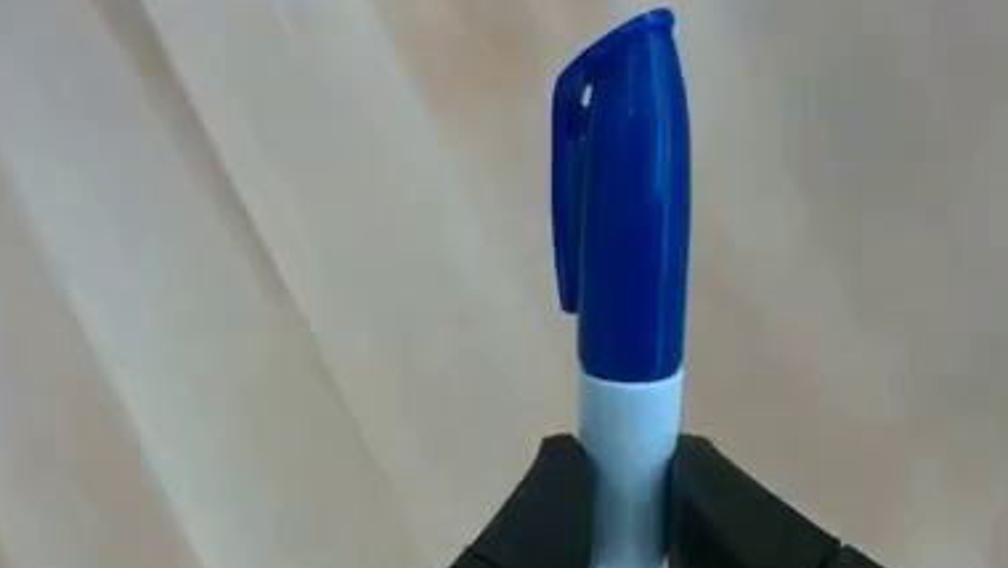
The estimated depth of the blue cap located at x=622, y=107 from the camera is 3 in.
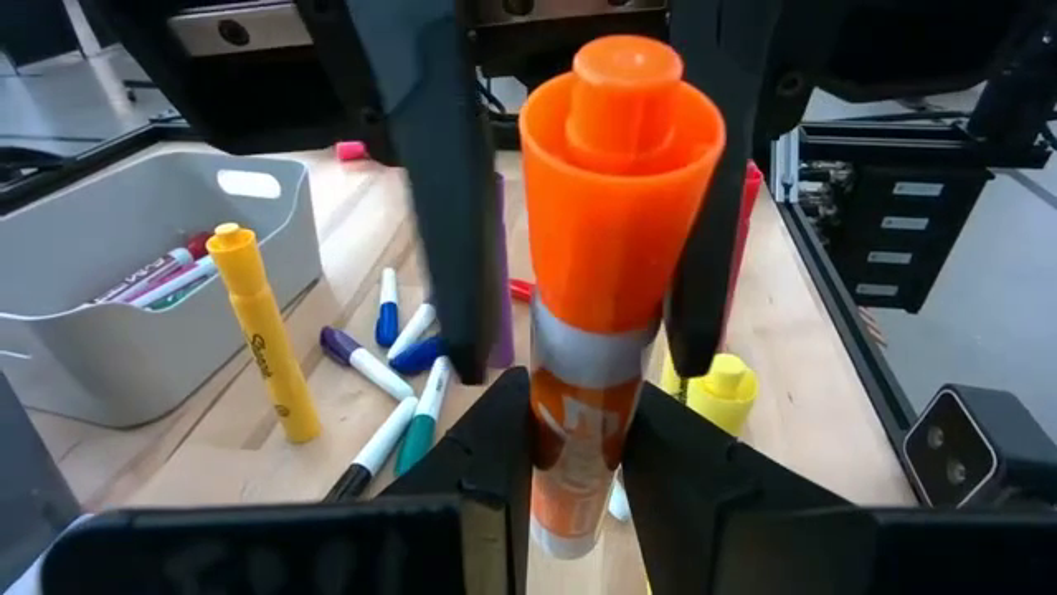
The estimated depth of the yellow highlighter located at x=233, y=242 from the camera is 8 in.
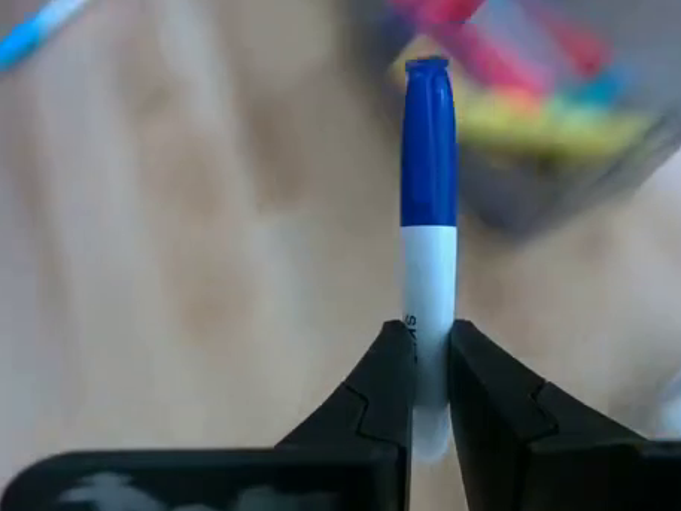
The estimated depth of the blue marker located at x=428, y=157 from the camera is 4 in.
